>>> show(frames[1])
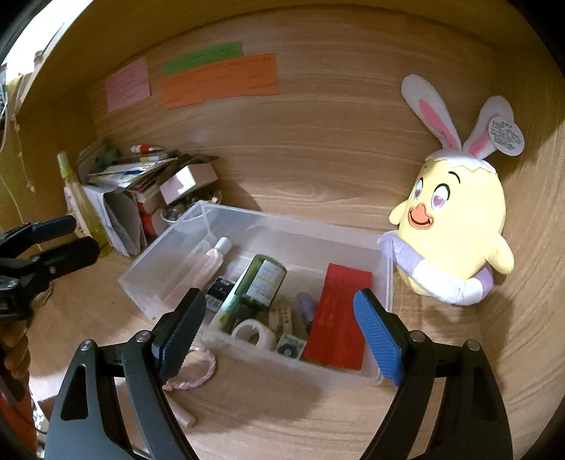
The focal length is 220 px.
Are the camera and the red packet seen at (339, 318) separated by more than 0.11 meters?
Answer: yes
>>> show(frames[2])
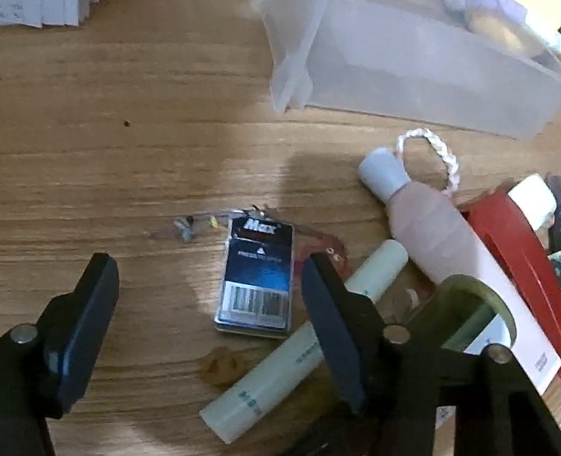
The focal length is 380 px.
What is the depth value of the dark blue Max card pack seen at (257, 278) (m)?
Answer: 0.142
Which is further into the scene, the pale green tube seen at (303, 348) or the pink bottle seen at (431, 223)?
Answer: pink bottle
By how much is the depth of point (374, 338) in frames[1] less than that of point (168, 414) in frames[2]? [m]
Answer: 0.034
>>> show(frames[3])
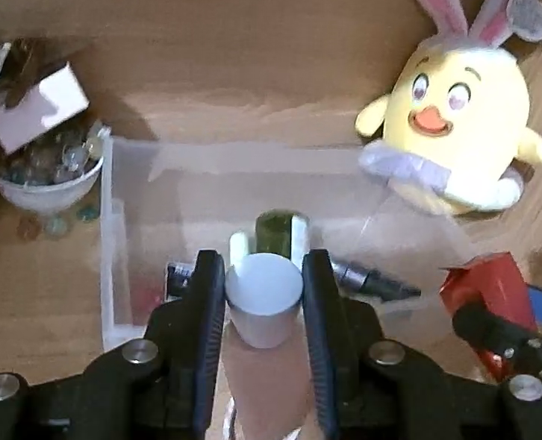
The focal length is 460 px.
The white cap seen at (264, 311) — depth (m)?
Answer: 0.113
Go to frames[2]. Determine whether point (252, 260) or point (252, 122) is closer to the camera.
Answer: point (252, 260)
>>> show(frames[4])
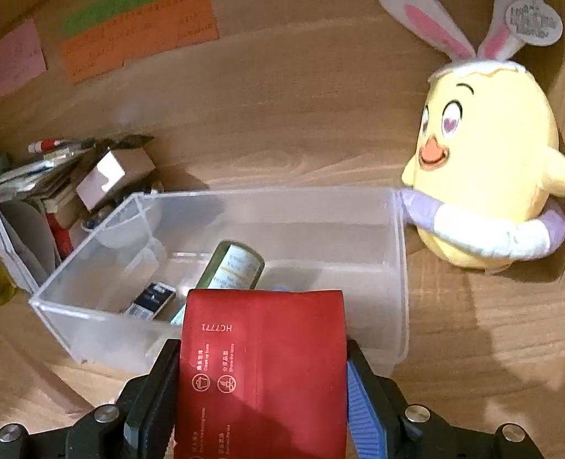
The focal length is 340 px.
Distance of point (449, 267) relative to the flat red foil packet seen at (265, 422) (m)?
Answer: 0.254
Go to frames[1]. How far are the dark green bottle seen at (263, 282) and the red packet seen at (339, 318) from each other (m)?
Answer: 0.084
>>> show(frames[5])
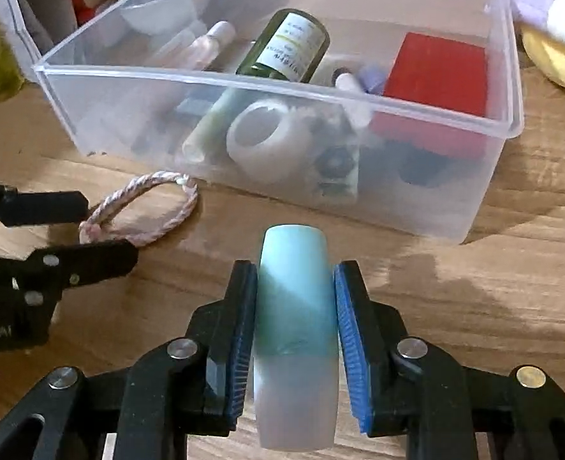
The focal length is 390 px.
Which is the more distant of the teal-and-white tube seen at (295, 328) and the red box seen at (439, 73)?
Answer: red box
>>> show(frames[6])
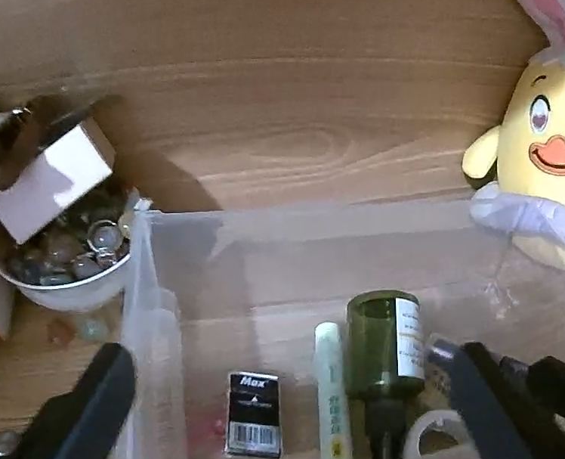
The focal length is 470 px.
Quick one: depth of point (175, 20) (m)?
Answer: 0.271
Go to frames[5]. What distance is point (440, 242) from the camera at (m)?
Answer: 0.172
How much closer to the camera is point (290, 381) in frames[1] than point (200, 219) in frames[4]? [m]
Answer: 0.148
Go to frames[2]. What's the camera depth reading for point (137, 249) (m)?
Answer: 0.140
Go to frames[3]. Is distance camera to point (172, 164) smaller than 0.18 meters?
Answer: no
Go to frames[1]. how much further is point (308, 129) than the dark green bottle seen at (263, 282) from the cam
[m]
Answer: 0.064
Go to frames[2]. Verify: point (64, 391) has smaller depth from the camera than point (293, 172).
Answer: yes
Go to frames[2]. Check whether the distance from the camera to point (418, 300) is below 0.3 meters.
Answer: yes
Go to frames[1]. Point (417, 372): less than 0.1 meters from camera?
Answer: yes
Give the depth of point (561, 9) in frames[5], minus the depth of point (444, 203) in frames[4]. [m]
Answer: -0.076
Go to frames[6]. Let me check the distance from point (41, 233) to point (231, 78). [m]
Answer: 0.161
